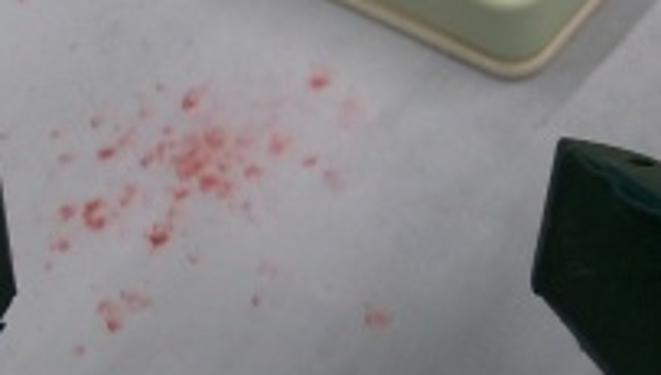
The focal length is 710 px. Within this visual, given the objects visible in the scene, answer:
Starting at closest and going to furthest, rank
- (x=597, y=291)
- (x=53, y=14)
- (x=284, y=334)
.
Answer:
1. (x=597, y=291)
2. (x=284, y=334)
3. (x=53, y=14)

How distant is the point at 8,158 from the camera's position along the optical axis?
0.585 ft

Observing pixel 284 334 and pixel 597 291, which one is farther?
pixel 284 334

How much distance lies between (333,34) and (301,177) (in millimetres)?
38

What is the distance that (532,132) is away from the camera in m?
0.143

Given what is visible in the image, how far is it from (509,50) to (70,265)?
4.10 inches

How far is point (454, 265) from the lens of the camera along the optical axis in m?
0.133

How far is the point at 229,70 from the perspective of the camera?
0.172 metres

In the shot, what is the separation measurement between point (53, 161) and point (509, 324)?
0.116 m

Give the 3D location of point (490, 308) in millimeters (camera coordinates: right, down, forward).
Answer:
(27, 21, 128)

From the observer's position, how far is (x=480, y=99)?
150 millimetres

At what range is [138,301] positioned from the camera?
0.146 metres

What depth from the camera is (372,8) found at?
16.4 cm

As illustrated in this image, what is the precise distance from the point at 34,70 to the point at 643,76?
0.151 meters

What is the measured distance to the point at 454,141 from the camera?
14.6cm

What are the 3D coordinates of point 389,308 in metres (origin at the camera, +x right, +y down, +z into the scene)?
(0.010, 0.022, 0.132)

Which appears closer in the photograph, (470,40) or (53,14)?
(470,40)

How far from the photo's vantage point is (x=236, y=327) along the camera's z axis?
0.138 meters

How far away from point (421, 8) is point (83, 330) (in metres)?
0.099

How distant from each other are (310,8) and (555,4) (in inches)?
2.34

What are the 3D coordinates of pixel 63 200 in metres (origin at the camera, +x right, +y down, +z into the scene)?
(-0.065, 0.003, 0.166)

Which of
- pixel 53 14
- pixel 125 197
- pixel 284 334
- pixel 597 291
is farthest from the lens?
pixel 53 14

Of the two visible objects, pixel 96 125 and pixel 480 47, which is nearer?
pixel 480 47
